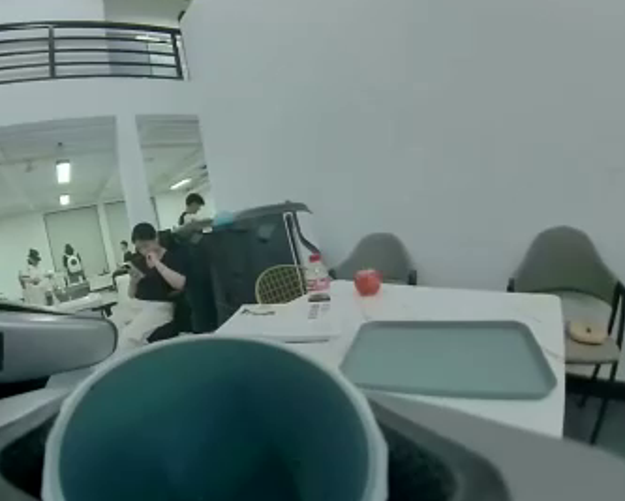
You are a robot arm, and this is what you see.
Has the spot at (x=293, y=152) got more than 1.5 meters of space between it and the camera? Yes
Which is closest to the camera between the spot at (x=117, y=77) and the spot at (x=107, y=233)? The spot at (x=117, y=77)
Between the spot at (x=430, y=265) and the spot at (x=366, y=81), what's the distance? (Unit: meters) A rough figure will do. 1.1 meters
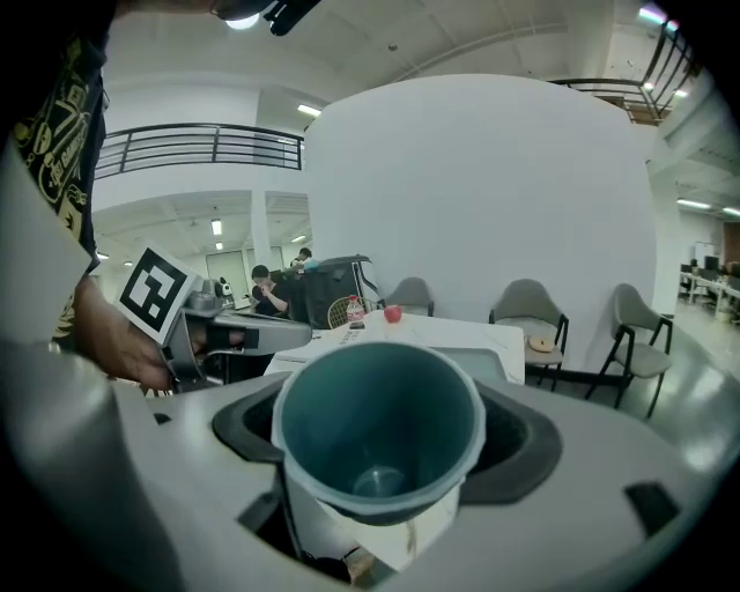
Has the table @ (x=445, y=337) got more than 0.8 meters of space between it and the camera? No
Which is closest to the camera between the apple @ (x=393, y=315) and the spot at (x=325, y=236)? The apple @ (x=393, y=315)
Between the table @ (x=445, y=337) and the bottle @ (x=356, y=309), what's the distance? (Unit: meters) A rough figure will do. 0.3 meters
